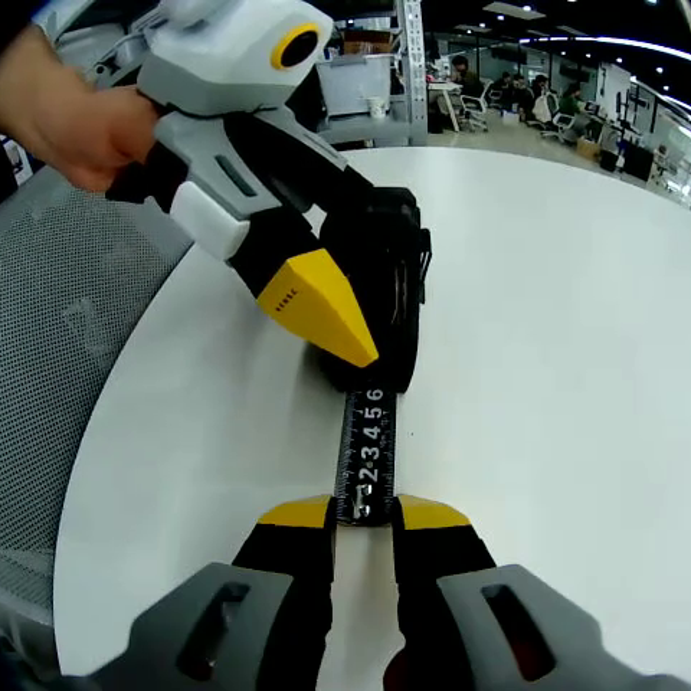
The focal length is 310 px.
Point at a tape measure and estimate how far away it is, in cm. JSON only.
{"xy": [364, 488], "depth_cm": 11.5}
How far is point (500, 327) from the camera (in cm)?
17.8
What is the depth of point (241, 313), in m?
0.214
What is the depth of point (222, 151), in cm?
9.0
